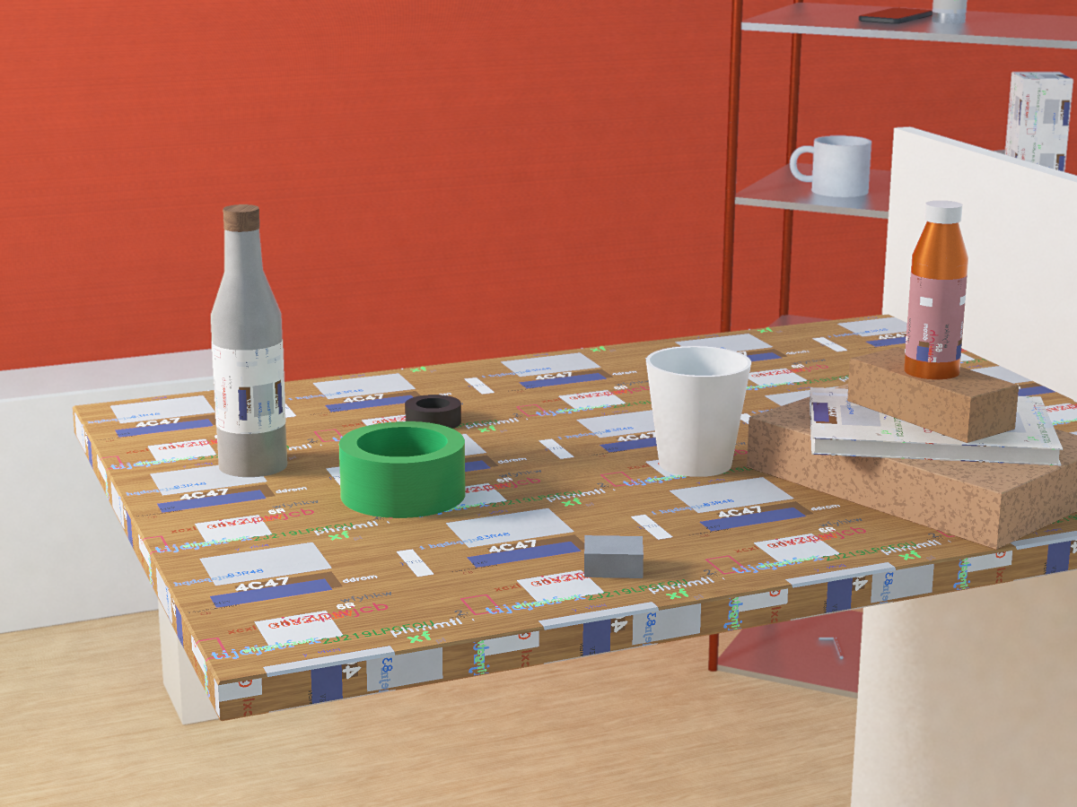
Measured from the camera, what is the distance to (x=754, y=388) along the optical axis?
73.05 inches

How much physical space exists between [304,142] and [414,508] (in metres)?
2.414

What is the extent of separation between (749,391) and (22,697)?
1684 millimetres

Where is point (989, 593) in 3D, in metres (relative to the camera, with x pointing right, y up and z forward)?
(0.485, -0.204, 1.998)

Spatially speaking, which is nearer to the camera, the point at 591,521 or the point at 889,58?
the point at 591,521

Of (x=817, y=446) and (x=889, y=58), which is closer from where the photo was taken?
(x=817, y=446)

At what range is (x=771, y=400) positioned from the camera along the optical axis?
1820 millimetres

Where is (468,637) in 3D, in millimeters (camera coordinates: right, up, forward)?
(-49, -165, 1309)

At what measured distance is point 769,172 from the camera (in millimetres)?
4217

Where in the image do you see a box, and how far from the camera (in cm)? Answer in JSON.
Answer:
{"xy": [933, 401], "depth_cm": 153.5}

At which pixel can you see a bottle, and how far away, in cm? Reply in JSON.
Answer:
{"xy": [937, 295], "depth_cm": 152.4}

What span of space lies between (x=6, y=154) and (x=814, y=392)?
2.407 metres

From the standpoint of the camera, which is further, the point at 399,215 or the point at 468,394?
the point at 399,215

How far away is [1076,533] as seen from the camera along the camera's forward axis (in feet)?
4.906

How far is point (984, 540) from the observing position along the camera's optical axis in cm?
146.9

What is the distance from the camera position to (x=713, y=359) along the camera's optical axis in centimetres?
165.5

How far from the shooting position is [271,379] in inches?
62.72

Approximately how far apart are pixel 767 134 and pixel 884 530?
9.145ft

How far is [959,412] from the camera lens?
4.966ft
